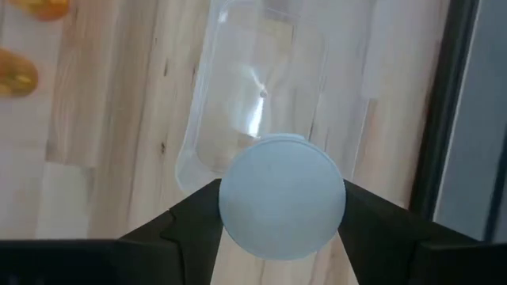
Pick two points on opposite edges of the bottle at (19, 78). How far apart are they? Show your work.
Real span ≈ 3.5 cm
Opposite edges: (19, 55), (19, 96)
Span in the image = 96 - 55 = 41 px
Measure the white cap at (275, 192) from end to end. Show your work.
Real span ≈ 4.3 cm
Opposite edges: (238, 155), (326, 243)
Span in the image = sqrt((326 - 238)^2 + (243 - 155)^2) = 124 px
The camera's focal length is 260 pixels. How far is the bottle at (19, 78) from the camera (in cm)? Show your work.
Depth = focal length * real span / span in the image = 260 * 3.5 / 41 = 22.2 cm
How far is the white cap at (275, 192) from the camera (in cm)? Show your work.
Depth = focal length * real span / span in the image = 260 * 4.3 / 124 = 9.0 cm
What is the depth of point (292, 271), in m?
0.296
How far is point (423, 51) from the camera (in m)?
0.306
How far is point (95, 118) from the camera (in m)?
0.241
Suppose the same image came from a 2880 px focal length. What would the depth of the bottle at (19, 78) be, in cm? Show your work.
Depth = focal length * real span / span in the image = 2880 * 3.5 / 41 = 245.9 cm
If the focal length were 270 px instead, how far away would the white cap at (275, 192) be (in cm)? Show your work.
Depth = focal length * real span / span in the image = 270 * 4.3 / 124 = 9.4 cm
